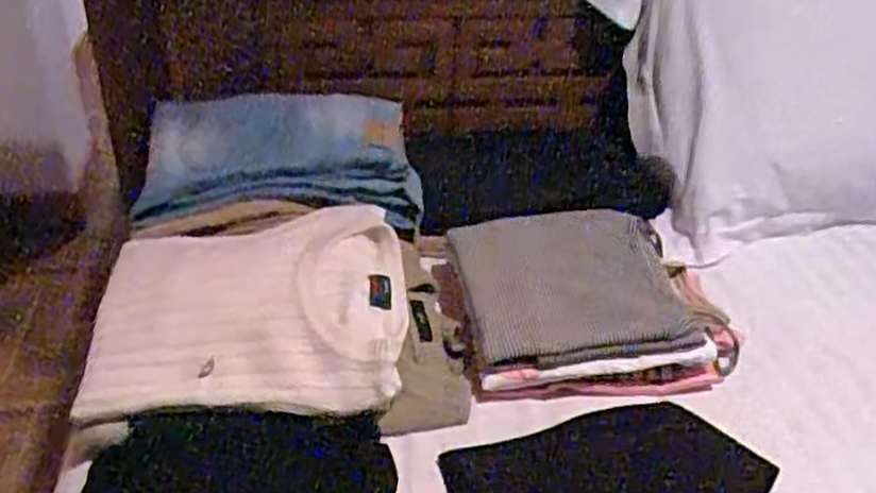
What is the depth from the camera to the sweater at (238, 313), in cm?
75.8
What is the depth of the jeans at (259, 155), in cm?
94.8
